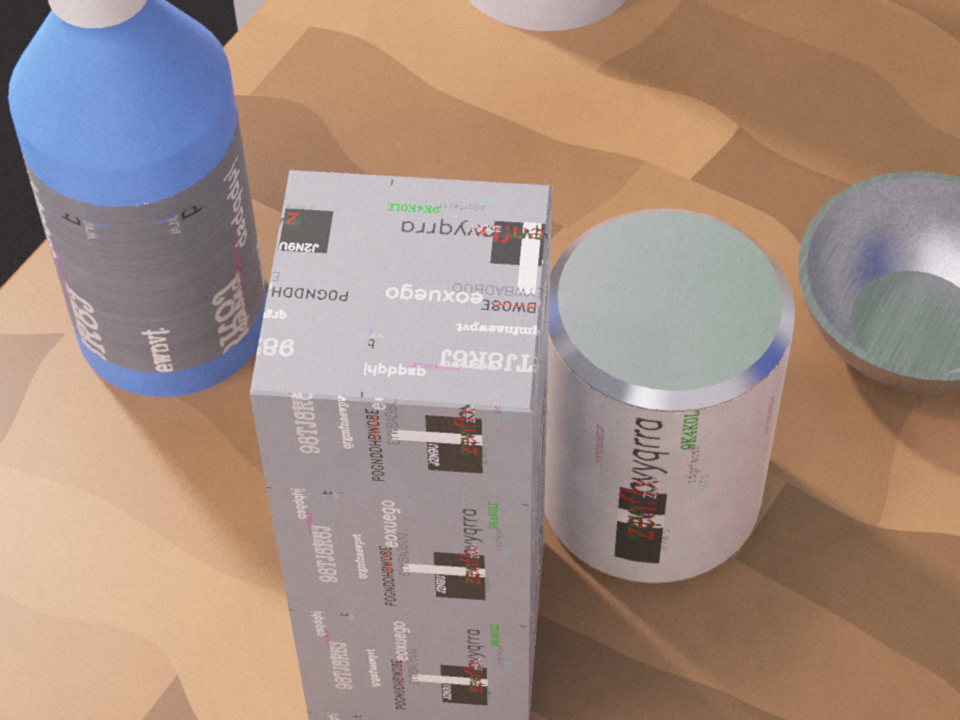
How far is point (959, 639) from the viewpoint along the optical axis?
68.3 cm

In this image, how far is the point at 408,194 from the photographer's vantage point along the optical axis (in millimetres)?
552

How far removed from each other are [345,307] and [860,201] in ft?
0.916

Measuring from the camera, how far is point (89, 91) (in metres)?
0.631

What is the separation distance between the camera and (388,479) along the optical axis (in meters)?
0.545

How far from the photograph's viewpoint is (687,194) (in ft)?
2.591

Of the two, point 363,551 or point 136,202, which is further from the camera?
point 136,202

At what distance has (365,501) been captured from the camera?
555 millimetres

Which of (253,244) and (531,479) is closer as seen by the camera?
(531,479)

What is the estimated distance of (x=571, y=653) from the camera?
0.682 m

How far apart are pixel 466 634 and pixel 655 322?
10.6 centimetres

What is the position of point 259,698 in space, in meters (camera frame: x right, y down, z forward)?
(-0.070, 0.107, 0.675)

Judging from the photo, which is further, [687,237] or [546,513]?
[546,513]

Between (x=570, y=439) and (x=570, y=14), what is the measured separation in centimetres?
24.4

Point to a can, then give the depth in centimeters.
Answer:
(662,392), 60.7 centimeters

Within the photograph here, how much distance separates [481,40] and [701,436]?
0.268 m

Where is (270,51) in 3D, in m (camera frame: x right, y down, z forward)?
(-0.082, -0.121, 0.833)

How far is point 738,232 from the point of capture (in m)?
0.640
